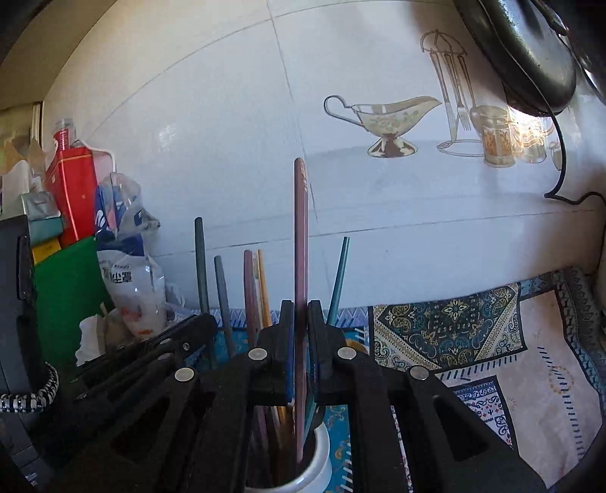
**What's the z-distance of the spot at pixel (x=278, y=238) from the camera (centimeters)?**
29.6

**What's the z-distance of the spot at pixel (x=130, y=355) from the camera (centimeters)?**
11.7

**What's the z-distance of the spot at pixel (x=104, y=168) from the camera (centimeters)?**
32.3

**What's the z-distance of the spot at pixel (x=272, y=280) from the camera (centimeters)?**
32.2

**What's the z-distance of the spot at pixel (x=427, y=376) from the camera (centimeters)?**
6.1

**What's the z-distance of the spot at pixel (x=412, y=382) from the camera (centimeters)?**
6.0

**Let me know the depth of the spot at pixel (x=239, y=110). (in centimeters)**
24.3

